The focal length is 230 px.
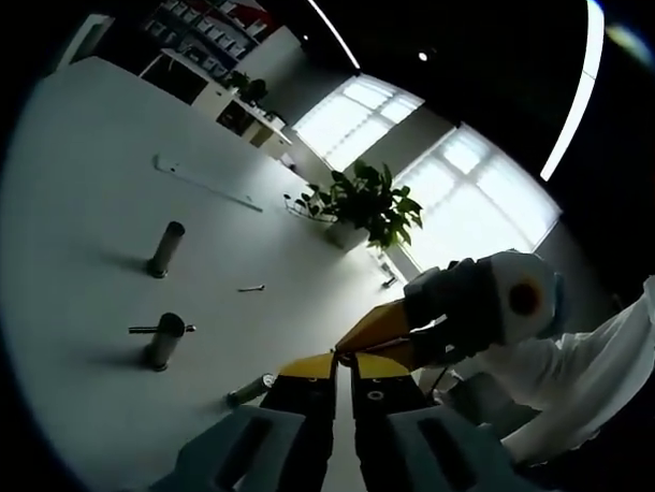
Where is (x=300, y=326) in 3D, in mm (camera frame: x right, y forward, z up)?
(-44, 345, -127)

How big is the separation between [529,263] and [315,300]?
1.264 ft

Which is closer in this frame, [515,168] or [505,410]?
[505,410]

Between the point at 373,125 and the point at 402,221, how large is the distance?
2987 millimetres

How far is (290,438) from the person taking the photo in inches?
1.78

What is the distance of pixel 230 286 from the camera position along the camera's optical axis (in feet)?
0.935

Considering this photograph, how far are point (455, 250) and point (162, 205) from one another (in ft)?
8.269

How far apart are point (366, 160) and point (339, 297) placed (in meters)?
2.728

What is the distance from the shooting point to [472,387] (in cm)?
139.1

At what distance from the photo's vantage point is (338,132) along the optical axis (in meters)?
3.460

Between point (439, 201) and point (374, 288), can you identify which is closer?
point (374, 288)

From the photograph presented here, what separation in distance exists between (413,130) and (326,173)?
142.2 cm

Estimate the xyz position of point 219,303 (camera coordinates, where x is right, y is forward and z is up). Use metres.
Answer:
(-0.132, 0.249, -0.068)

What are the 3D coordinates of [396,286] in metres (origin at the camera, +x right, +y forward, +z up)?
(0.421, 1.328, -0.244)

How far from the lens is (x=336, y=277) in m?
0.630

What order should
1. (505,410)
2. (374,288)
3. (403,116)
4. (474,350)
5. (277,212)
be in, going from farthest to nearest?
(403,116)
(505,410)
(374,288)
(277,212)
(474,350)

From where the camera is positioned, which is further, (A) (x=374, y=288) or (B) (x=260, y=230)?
(A) (x=374, y=288)

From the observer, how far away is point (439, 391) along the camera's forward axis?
1.348 meters

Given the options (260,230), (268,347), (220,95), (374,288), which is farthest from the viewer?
(220,95)

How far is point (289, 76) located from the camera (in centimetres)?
442.1

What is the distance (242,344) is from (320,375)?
0.182 metres

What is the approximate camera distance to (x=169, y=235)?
178 mm

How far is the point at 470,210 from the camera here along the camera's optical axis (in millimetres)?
2176
